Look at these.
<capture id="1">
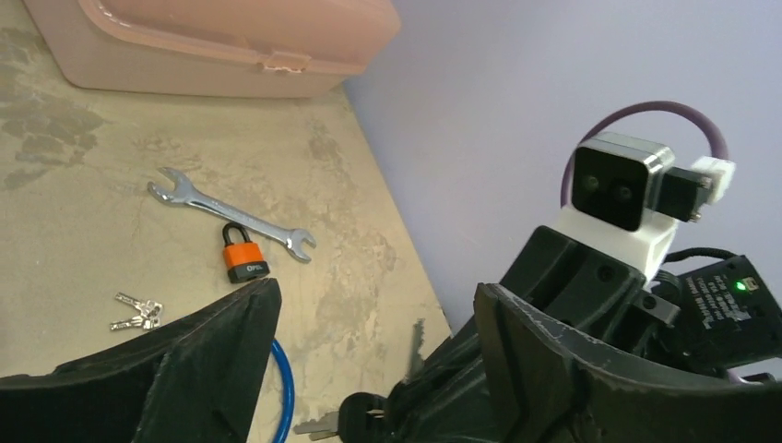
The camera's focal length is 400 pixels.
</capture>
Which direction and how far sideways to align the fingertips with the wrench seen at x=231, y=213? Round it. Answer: Left by 19cm.
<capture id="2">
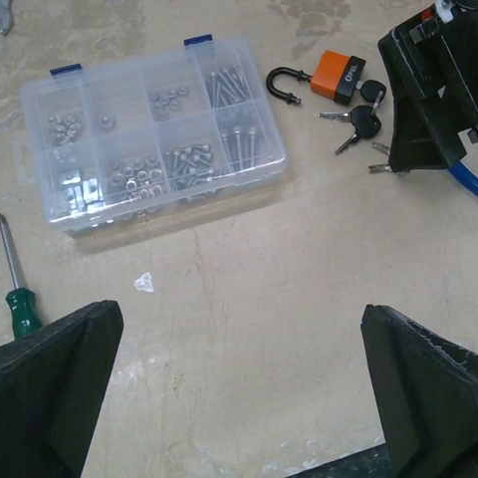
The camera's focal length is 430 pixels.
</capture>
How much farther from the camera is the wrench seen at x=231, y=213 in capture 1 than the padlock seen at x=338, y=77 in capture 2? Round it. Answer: 8cm.
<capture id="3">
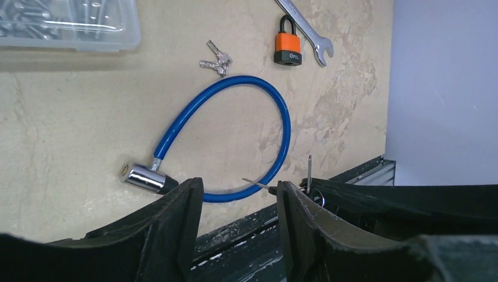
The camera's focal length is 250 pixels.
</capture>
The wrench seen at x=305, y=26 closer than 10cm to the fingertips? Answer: No.
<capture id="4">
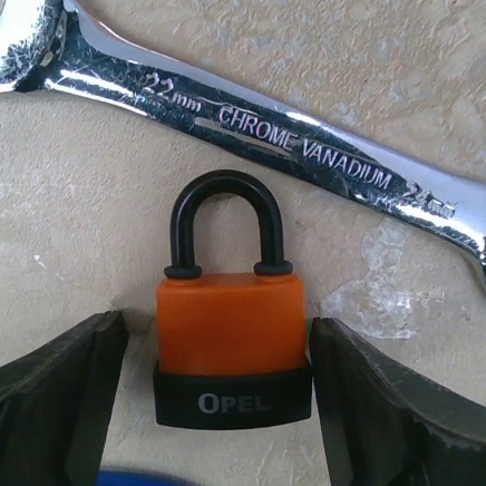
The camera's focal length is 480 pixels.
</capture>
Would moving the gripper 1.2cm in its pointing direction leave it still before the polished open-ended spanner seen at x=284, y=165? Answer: Yes.
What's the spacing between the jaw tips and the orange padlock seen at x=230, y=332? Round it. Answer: 2cm.
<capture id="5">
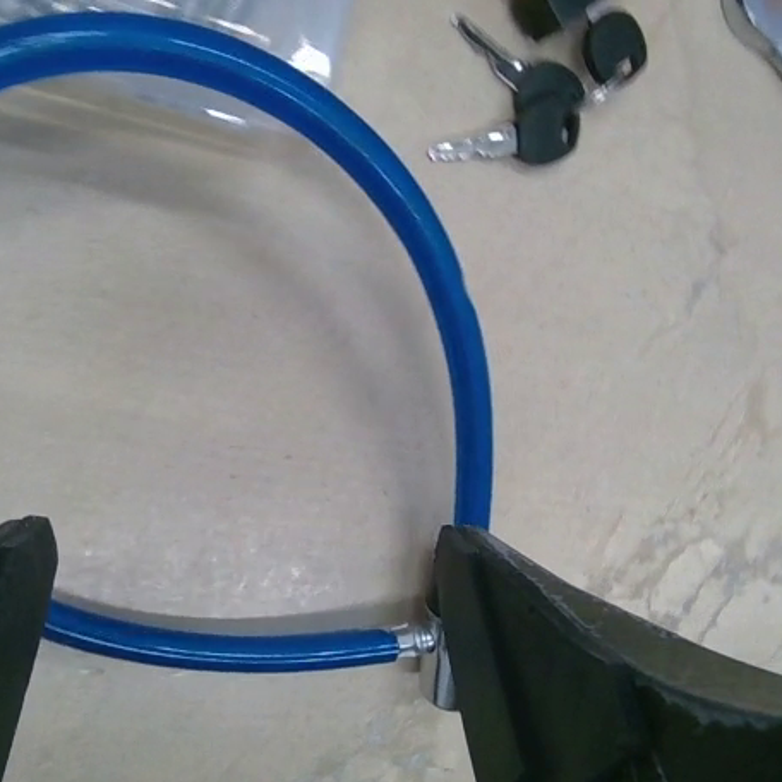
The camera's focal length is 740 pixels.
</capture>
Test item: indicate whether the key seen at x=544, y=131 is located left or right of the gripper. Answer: Right.
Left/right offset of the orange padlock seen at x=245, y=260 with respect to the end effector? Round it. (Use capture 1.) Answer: Left by 16cm.
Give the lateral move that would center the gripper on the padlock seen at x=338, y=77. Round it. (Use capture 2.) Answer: Right by 8cm.
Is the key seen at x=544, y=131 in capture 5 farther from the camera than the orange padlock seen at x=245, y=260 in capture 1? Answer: No.
